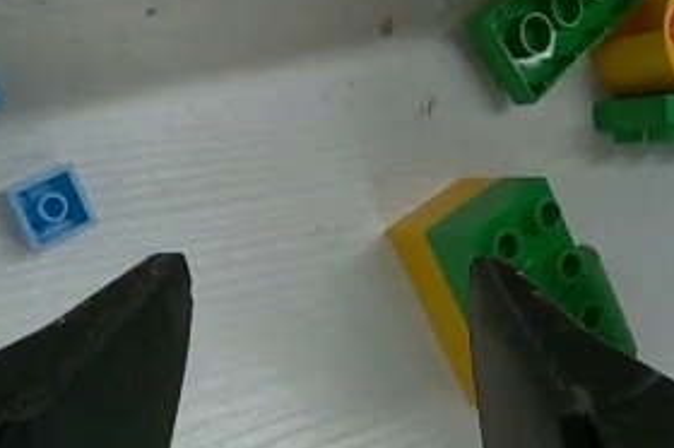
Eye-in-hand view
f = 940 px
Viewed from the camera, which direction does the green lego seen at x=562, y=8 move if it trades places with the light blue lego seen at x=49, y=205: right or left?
left

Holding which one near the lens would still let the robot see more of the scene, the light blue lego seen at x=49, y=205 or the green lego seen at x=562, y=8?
the light blue lego

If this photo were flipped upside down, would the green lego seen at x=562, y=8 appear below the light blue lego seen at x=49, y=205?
yes

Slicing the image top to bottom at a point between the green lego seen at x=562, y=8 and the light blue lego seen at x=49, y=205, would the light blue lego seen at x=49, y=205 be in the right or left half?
left

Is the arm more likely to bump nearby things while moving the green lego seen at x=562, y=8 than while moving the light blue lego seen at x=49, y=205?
yes

